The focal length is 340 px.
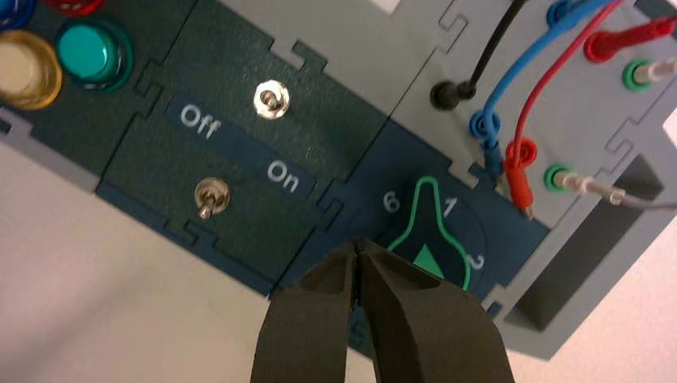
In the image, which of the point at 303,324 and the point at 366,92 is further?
the point at 366,92

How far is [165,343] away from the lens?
0.587 feet

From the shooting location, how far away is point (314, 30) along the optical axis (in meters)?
0.150

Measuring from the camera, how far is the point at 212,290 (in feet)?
0.572

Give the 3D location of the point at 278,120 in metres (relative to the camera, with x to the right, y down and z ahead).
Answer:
(-0.028, -0.033, 0.156)

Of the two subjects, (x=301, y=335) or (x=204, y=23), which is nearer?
(x=301, y=335)

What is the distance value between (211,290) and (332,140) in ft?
0.324

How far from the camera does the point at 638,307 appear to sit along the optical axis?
0.186 m

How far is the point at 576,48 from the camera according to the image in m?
0.149

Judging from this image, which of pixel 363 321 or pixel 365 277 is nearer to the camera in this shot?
pixel 365 277

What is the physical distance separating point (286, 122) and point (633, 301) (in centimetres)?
20.6

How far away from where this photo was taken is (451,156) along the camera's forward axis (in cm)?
16.0

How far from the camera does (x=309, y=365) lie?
6.9cm

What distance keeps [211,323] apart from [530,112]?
0.188 meters

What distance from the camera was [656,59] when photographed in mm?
153

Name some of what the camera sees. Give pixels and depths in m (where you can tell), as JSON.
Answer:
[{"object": "wires", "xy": [538, 88]}, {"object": "knob", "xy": [432, 243], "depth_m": 0.147}]

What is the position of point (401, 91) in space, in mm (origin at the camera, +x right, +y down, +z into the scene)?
(28, -45, 155)

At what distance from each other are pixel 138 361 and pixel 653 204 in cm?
27.4
